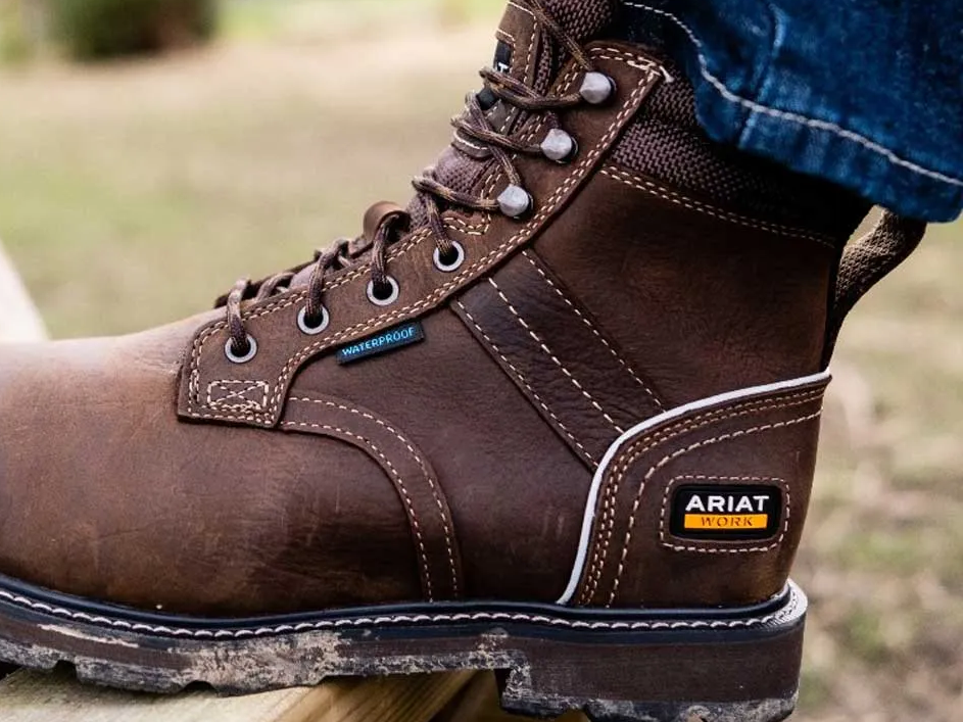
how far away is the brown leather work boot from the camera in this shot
In camera coordinates, the brown leather work boot has a depth of 64.1 cm.

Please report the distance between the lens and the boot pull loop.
Looking through the camera, the boot pull loop is about 65.9 cm away.

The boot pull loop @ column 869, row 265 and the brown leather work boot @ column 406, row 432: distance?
Measured point to point, the boot pull loop @ column 869, row 265 and the brown leather work boot @ column 406, row 432 are 15.2 cm apart.

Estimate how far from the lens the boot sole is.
The range from the camera to the boot sole is 63.9 cm.

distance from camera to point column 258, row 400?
The estimated depth of point column 258, row 400 from the camera is 64.6 cm.

